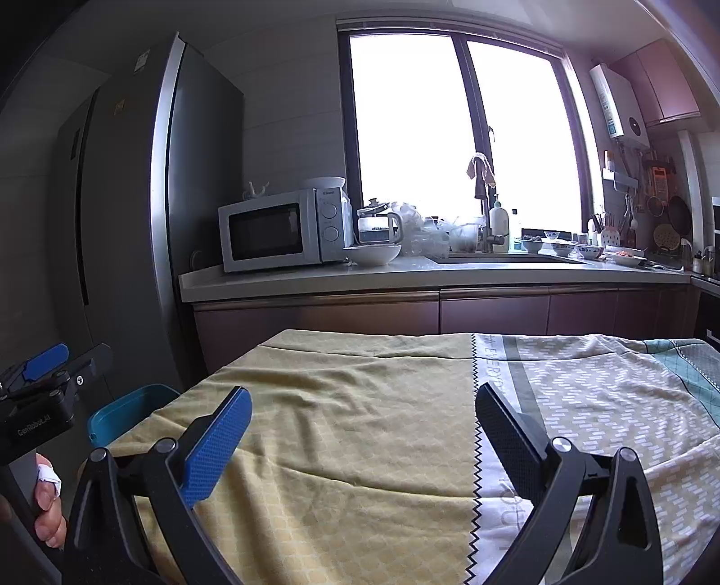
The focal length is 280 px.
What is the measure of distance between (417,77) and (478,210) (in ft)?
2.713

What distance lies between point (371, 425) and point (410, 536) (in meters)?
0.130

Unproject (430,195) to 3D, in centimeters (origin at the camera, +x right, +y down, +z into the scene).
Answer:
(34.2, -57.6, 126.0)

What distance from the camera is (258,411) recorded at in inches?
11.35

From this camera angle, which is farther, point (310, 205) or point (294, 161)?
point (294, 161)

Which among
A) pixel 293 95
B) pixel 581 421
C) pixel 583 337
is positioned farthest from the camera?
pixel 293 95

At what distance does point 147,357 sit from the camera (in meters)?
0.700

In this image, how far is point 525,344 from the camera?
381 millimetres

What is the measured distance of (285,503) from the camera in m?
0.167

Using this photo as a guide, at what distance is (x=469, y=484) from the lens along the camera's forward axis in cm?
17.4

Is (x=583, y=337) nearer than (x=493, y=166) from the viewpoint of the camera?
Yes

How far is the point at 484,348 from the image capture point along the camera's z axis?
392 millimetres

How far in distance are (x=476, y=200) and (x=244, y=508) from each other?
57.56 inches

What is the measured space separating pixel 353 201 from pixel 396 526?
1.319 metres

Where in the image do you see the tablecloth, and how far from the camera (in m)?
(360, 405), 0.295 m

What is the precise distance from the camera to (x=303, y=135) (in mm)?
1092

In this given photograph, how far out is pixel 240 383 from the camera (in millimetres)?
349

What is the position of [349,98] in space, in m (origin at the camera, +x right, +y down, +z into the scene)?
(-0.063, -1.106, 1.122)
